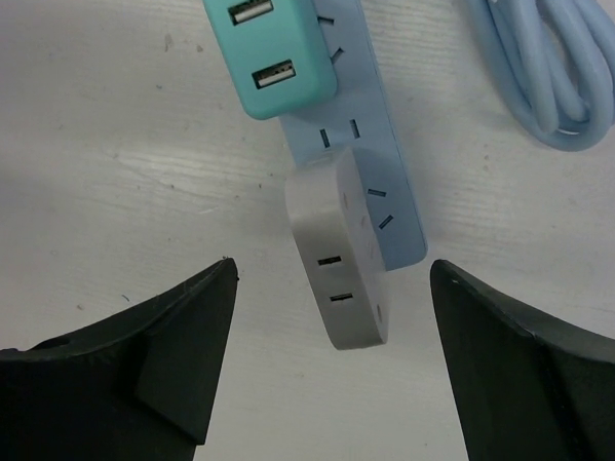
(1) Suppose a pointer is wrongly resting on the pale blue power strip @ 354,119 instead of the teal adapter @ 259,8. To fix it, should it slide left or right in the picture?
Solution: left
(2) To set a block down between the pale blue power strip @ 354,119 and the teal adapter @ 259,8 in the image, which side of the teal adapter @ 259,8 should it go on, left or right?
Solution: right
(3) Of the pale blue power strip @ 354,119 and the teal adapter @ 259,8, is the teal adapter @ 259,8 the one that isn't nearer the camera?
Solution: no
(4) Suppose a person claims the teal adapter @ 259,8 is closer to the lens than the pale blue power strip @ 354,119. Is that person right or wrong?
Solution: right
